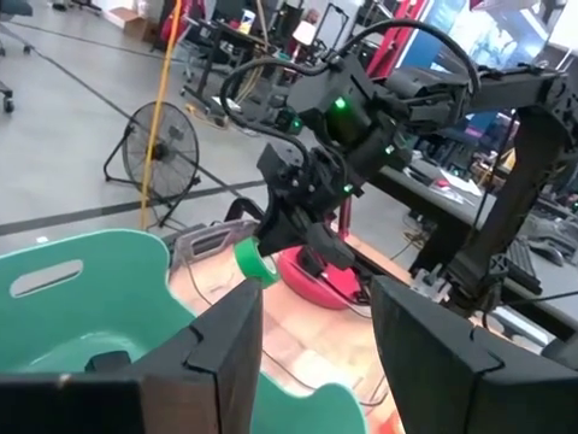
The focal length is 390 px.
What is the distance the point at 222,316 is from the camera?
0.256ft

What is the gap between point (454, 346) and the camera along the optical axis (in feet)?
0.219

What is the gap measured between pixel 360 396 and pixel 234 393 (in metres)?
0.466

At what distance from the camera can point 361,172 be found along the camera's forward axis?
411mm

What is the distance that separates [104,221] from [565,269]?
2.060m

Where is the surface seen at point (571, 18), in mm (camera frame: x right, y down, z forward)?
(2915, -2046, 4086)

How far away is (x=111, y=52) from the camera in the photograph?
4.901 m

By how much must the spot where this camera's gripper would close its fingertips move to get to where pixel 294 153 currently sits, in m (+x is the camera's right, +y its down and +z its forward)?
(-0.002, -0.084, 0.287)

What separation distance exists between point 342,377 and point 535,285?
653 mm

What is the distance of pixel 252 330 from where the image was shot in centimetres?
8.3

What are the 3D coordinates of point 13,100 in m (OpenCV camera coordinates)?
(-2.028, -0.855, 2.797)

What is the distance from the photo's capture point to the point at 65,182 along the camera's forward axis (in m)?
2.236

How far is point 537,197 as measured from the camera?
57.1cm

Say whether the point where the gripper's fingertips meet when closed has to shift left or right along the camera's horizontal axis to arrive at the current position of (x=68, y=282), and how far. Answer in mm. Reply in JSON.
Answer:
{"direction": "left", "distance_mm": 194}

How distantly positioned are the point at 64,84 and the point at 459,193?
11.805 ft

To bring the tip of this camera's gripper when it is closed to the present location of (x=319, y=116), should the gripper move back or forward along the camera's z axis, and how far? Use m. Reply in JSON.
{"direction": "forward", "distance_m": 0.260}

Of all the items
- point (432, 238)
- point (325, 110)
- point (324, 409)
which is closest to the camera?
point (324, 409)

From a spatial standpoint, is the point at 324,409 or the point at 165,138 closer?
the point at 324,409

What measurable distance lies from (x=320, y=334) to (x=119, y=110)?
349.9 cm

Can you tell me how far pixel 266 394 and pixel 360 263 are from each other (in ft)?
1.533

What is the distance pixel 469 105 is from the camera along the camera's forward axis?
41.9cm

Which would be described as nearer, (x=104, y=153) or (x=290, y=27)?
(x=104, y=153)

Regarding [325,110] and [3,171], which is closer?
[325,110]

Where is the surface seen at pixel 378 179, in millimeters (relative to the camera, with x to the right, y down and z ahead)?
(242, -102, 1063)

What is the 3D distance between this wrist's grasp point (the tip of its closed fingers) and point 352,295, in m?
0.547

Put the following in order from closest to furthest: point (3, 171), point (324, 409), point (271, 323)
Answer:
point (324, 409) < point (271, 323) < point (3, 171)

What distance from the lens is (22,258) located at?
277mm
